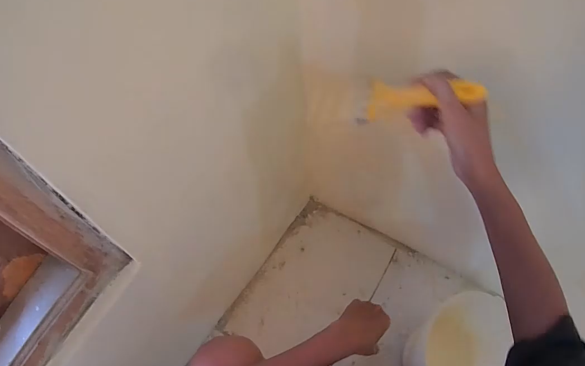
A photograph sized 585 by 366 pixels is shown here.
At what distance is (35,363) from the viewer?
0.273m

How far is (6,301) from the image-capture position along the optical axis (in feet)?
0.918

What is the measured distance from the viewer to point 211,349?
0.391 metres

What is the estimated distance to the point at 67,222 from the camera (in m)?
0.260

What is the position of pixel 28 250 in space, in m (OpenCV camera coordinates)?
(-0.285, 0.071, 0.289)

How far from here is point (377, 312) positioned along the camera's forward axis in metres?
0.451

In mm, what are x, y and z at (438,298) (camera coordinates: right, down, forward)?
(357, 263, 735)

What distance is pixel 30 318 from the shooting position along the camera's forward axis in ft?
0.915

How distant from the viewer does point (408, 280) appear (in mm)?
770

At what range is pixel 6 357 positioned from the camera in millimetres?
249

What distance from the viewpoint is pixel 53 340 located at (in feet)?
0.957
